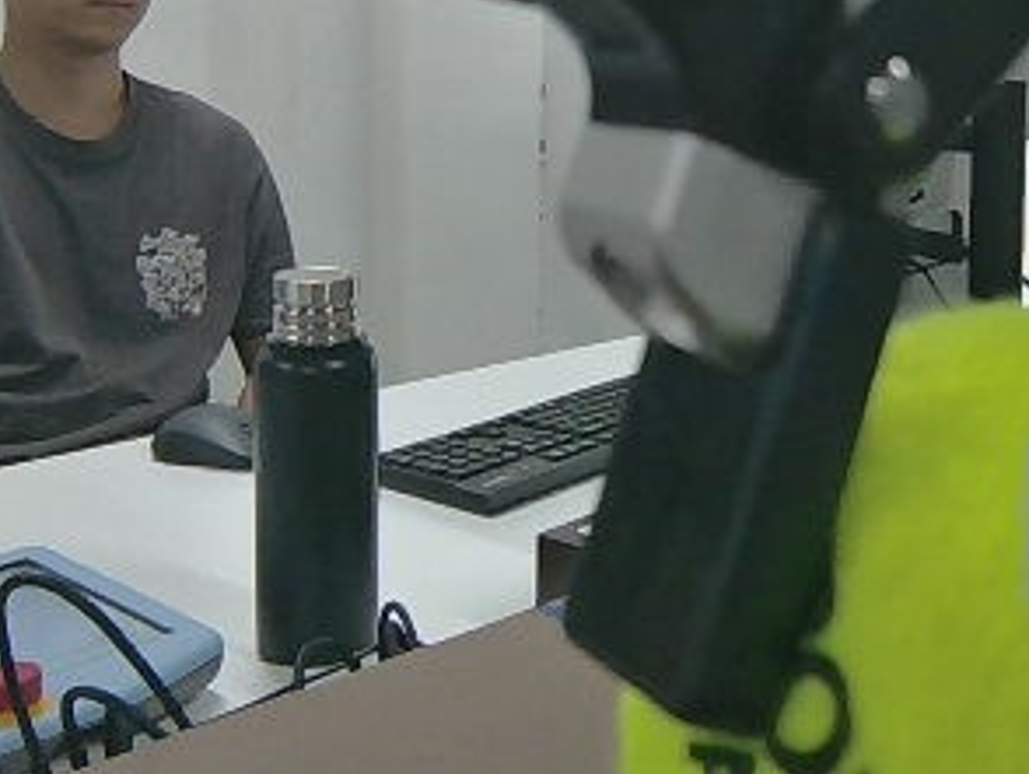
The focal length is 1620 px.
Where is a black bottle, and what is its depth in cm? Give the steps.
Location: (313, 372)
Opposite edges: (257, 465), (376, 465)
Apparent size = 376 − 257 = 119 px
Physical size ≈ 6.7 cm
Distance = focal length × physical size / apparent size = 1620 × 6.7 / 119 = 91.2 cm
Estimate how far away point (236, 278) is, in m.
1.769
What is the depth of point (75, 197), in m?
1.630
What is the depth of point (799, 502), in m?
0.108
